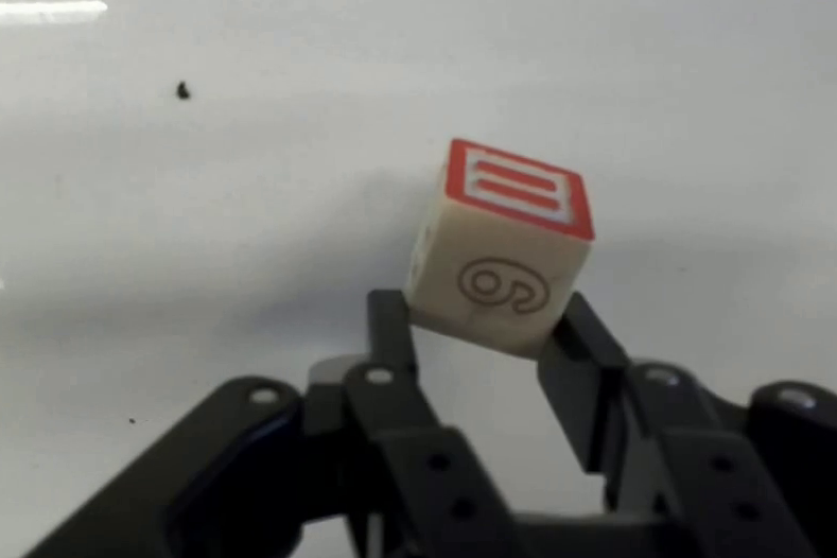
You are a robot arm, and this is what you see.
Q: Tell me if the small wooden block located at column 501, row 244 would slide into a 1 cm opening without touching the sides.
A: no
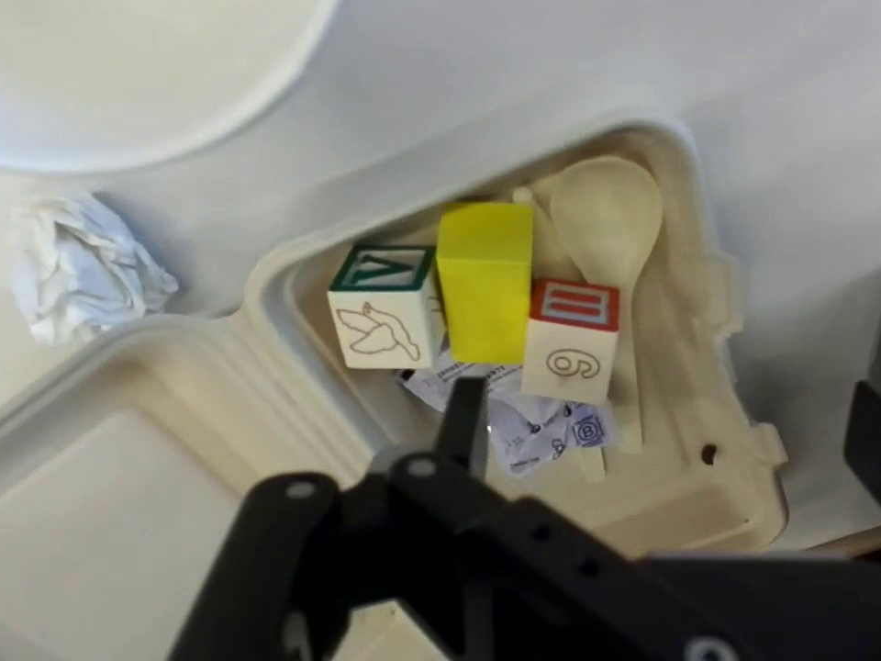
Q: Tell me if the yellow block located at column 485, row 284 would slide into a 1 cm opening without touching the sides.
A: no
